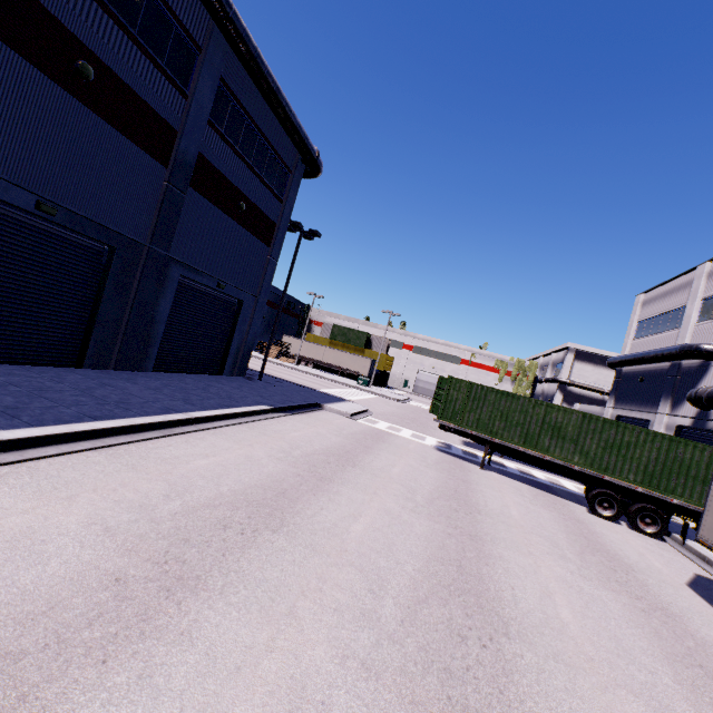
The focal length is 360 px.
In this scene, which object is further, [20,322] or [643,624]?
[20,322]

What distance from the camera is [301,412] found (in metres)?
16.9

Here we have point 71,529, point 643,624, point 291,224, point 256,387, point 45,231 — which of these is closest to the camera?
point 71,529

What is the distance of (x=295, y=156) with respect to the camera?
2131cm

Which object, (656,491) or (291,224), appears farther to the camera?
(291,224)

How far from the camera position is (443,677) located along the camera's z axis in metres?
3.97

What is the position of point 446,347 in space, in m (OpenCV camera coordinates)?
(16.65, -1.76, 66.19)

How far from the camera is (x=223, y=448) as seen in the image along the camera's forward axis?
30.3 ft

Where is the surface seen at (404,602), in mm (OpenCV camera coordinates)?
(693, 3513, 5098)

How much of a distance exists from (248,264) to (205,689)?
19089 millimetres

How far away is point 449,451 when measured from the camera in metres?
17.9

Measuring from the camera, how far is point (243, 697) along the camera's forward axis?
3.14 m

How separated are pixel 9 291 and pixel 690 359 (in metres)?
31.3

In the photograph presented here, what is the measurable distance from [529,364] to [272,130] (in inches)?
2246

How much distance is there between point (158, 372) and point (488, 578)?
14701mm

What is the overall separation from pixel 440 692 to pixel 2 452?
24.0 feet

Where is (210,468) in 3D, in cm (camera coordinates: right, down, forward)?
(-319, 244, 777)

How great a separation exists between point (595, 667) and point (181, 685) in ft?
17.3

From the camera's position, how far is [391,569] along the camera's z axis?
229 inches

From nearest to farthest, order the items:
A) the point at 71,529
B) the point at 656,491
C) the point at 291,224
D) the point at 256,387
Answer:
the point at 71,529, the point at 656,491, the point at 256,387, the point at 291,224

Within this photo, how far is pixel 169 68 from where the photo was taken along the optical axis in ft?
41.9

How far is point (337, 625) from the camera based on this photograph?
169 inches
